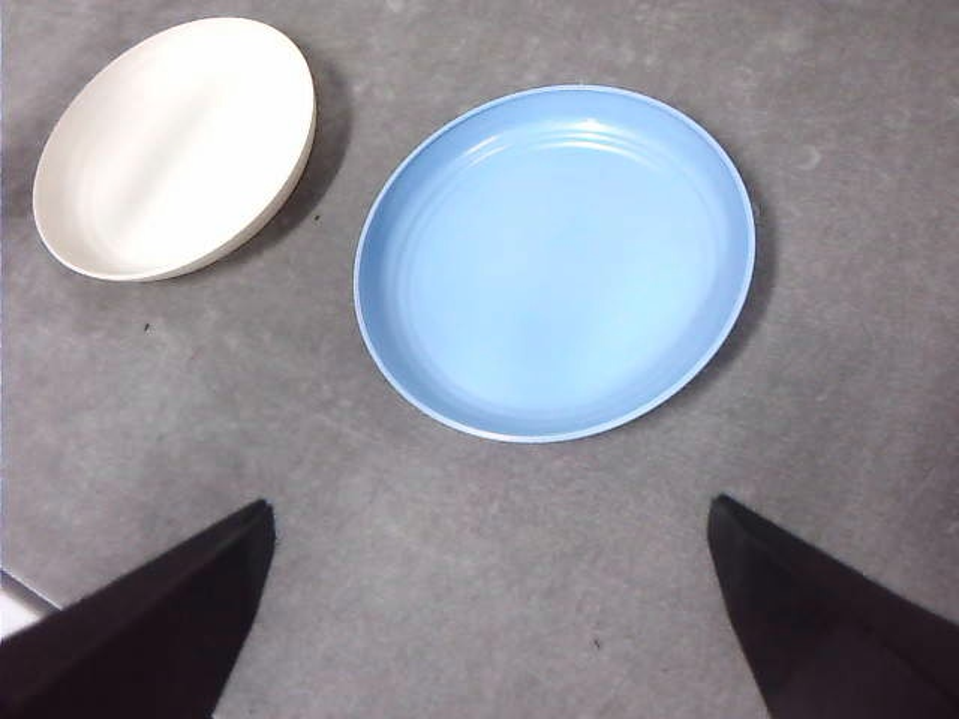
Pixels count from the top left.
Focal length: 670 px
**Estimate the left/right move needed to align the gripper with the white plate near 174,146.**
8.3 inches to the left.

**Along the line the hand is pointing, how far ahead of the fingertips does the blue plate near 556,258 lie?**
9.7 inches.

**With a tolerance of 0.6 inches, is the gripper pointed at the blue plate near 556,258?**
No.

**how much further forward from the fingertips to the white plate near 174,146**
14.5 inches.

